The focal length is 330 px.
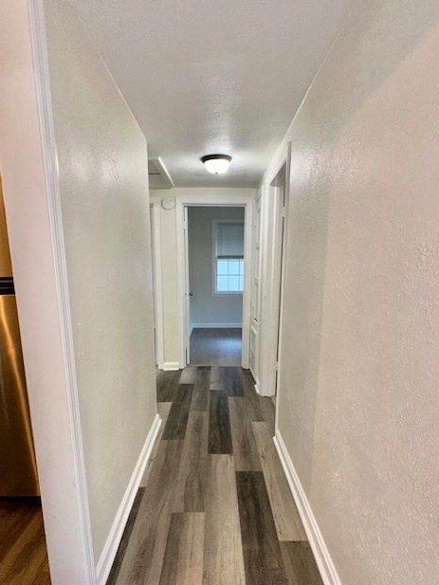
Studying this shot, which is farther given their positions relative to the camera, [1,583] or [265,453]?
[265,453]

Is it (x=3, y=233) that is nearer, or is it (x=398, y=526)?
(x=398, y=526)

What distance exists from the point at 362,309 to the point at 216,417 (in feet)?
7.05

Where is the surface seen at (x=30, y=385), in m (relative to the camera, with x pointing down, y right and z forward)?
(0.32, -0.64, 1.08)

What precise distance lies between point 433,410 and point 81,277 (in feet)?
3.90

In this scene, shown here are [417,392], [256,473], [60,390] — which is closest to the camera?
[417,392]

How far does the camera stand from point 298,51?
156 centimetres

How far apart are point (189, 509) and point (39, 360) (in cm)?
129

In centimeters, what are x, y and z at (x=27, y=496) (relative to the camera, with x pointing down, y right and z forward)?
(121, -113, 178)

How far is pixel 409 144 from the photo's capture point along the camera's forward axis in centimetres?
91

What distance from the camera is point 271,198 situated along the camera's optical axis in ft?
10.4

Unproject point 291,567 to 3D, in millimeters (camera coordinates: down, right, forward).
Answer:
(1277, 334, 1354)

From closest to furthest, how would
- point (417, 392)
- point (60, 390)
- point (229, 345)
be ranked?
point (417, 392) < point (60, 390) < point (229, 345)

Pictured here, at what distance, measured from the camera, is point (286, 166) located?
2431mm

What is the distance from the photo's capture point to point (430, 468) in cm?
73

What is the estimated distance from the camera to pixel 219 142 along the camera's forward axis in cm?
265

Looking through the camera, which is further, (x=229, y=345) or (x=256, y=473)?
(x=229, y=345)

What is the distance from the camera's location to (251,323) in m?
4.15

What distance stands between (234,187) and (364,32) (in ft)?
9.90

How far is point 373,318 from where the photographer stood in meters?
1.04

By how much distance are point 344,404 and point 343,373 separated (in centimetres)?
12

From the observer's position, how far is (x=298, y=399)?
72.3 inches

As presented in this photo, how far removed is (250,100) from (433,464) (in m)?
1.96
